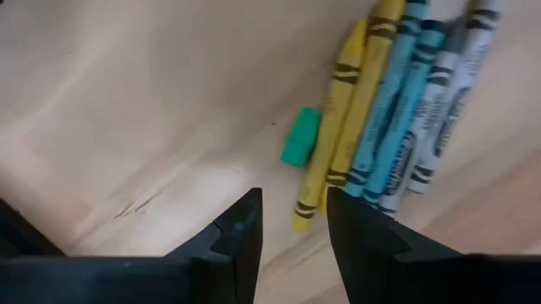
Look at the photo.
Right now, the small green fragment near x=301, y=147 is 22 mm from the gripper tips.
